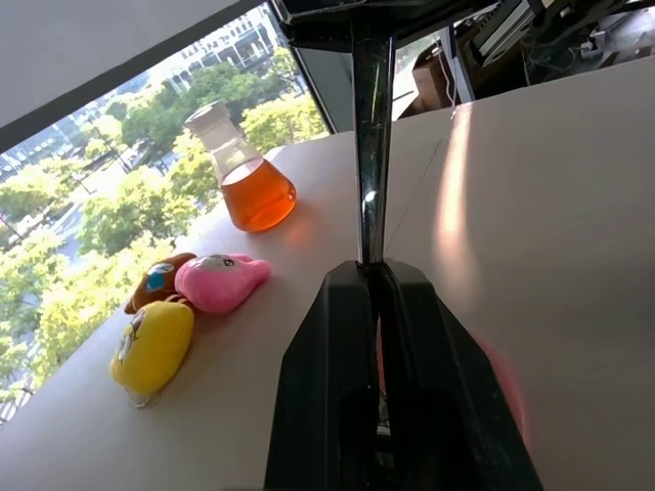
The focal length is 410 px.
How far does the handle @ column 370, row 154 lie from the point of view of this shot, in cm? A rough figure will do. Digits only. 9
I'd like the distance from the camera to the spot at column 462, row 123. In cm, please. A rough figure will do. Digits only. 46
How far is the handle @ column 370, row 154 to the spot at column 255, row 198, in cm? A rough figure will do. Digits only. 43
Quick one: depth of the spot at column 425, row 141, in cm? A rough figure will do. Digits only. 47
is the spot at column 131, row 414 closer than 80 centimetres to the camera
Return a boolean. True
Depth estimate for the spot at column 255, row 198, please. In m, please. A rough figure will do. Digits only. 0.51
